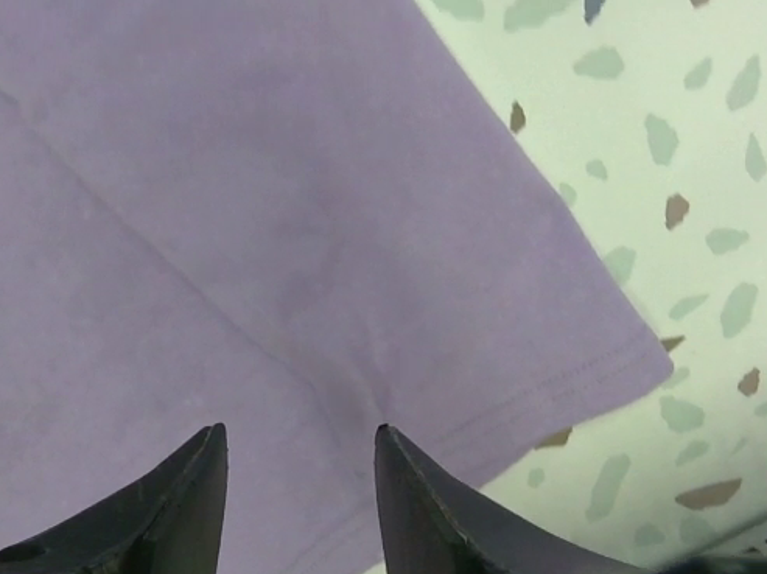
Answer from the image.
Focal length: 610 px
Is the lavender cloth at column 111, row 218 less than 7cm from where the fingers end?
No.
